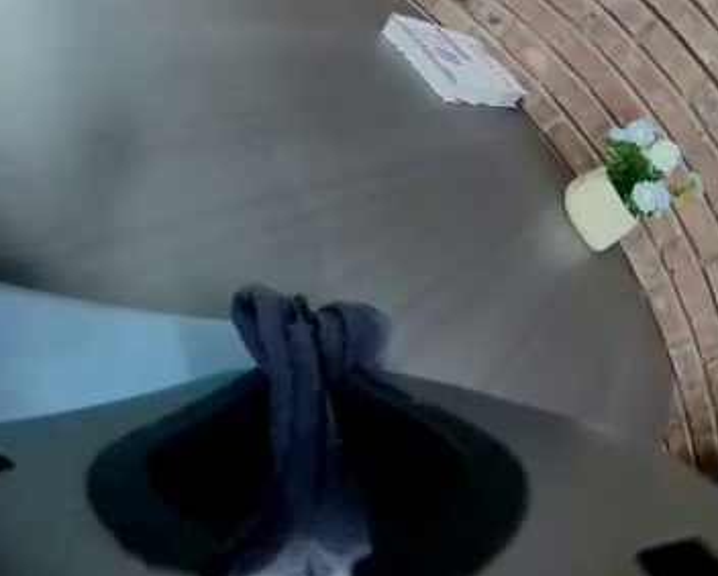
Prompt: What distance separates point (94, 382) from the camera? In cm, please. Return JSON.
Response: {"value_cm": 11.3}

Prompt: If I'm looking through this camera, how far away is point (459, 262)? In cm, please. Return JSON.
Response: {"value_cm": 26.6}

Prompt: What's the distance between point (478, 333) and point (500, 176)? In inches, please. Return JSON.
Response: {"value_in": 8.7}

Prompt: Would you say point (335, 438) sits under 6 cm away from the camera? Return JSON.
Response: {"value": false}

